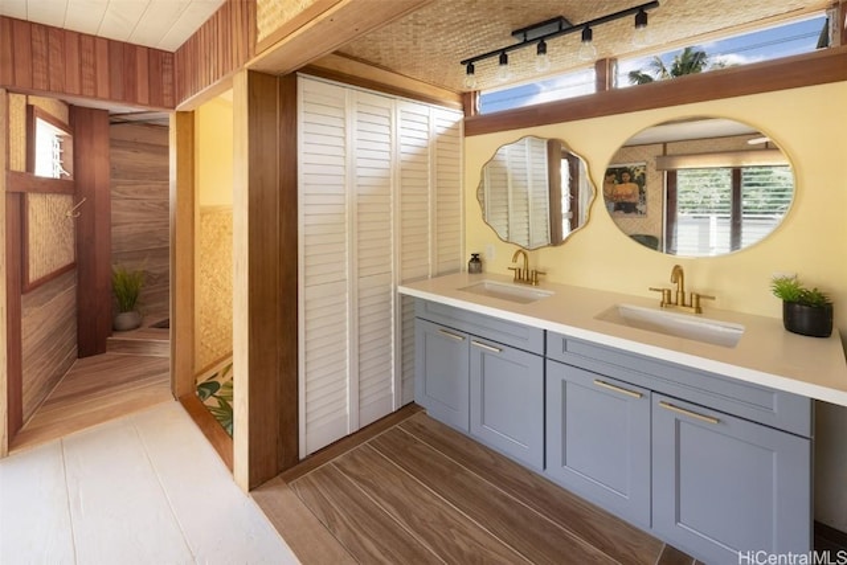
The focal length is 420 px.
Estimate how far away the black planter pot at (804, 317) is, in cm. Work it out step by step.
Endpoints: (782, 318), (833, 318)
True size ≈ 18.7 cm
Size in pixels = 833 - 782 = 51 px
Depth = focal length × true size / size in pixels = 420 × 18.7 / 51 = 154.0 cm
